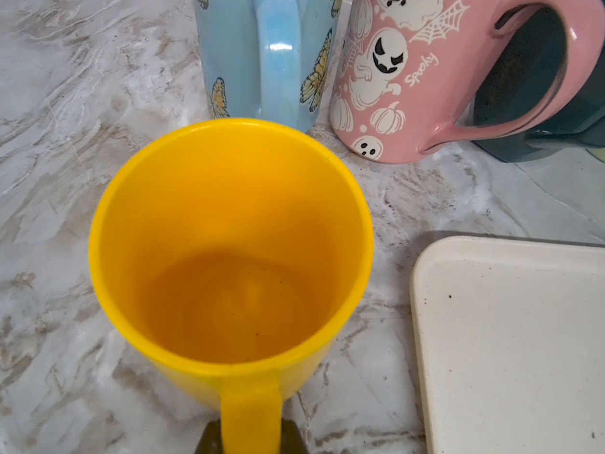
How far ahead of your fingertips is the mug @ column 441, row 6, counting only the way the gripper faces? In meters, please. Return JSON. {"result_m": 0.113}
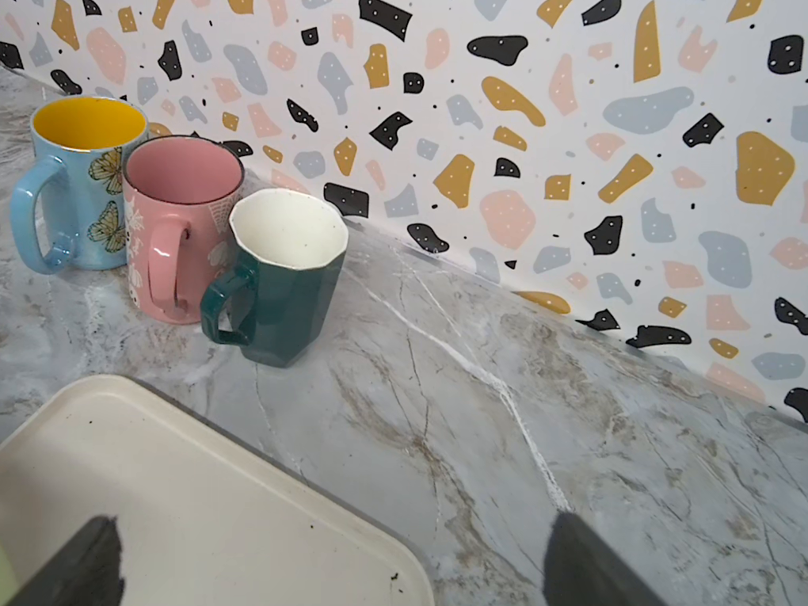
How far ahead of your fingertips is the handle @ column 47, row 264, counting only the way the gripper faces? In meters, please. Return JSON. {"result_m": 0.295}
